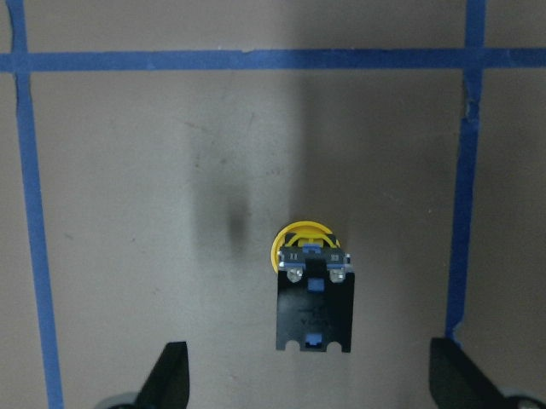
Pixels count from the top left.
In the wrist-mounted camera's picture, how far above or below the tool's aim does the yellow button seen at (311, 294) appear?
2.5 centimeters up.
